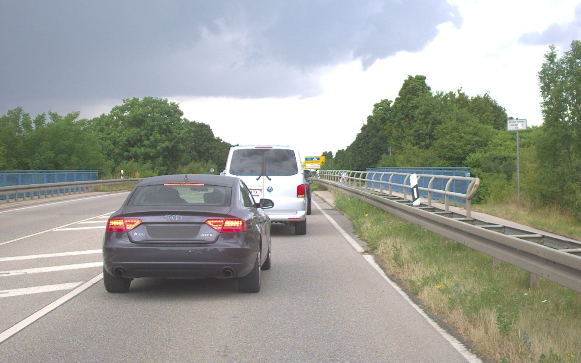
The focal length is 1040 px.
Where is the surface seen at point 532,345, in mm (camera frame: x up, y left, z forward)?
(-1106, -1621, 6889)

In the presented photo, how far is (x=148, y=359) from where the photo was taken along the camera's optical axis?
8050mm

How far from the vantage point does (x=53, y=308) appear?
10916mm

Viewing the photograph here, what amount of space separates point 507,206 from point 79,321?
71.0ft

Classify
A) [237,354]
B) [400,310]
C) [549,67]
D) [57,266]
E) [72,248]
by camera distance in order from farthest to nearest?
[549,67]
[72,248]
[57,266]
[400,310]
[237,354]

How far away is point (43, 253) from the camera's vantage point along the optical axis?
17.7 meters

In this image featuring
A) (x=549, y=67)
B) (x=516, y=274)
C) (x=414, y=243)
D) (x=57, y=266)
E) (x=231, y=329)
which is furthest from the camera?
(x=549, y=67)

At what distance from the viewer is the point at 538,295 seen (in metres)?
10.3

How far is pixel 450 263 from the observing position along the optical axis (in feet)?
42.5

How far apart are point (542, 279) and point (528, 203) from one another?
19670 mm

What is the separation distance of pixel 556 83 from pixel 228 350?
22292mm

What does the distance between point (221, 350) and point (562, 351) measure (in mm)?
2711

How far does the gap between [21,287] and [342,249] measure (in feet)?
24.2

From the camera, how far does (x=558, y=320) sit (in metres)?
8.41

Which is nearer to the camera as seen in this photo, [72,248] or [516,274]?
[516,274]

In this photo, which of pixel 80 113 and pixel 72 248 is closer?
pixel 72 248

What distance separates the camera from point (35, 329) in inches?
373

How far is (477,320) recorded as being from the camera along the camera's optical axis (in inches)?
366

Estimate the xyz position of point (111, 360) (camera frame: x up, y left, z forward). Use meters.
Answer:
(-1.40, 1.37, 8.01)

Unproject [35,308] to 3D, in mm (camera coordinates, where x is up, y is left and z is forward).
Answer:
(-1372, 2685, 10999)

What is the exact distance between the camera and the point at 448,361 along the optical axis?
798 cm

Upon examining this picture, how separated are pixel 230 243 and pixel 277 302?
2.73ft

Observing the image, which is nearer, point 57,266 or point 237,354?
point 237,354
